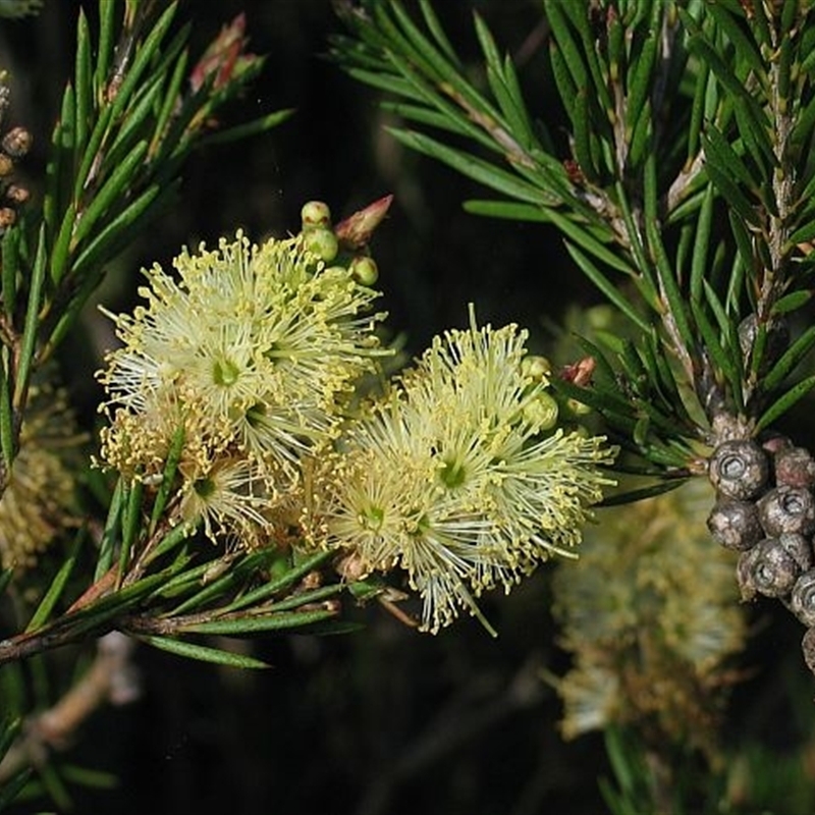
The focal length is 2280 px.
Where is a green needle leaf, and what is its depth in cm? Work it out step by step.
Position in the image: (203, 652)
Edge pixels: (138, 638), (268, 666)
Size in the image = sqrt((268 - 138)^2 + (666 - 638)^2) = 133 px
Real size: about 1.2 cm
Depth = focal length * real size / size in the image = 2280 * 1.2 / 133 = 20.6 cm
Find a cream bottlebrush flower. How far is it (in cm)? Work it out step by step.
Position in the image: (462, 477)
Edge pixels: (385, 568), (523, 333)
Size in the image = sqrt((523 - 385)^2 + (568 - 333)^2) = 273 px
Real size: about 2.6 cm
Depth = focal length * real size / size in the image = 2280 * 2.6 / 273 = 21.7 cm
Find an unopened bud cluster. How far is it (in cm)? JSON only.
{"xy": [335, 245], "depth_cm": 21.8}
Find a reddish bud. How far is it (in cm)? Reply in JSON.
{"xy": [363, 224], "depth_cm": 22.0}
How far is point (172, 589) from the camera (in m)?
0.212
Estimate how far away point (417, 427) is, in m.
0.218
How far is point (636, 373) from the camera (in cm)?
21.8
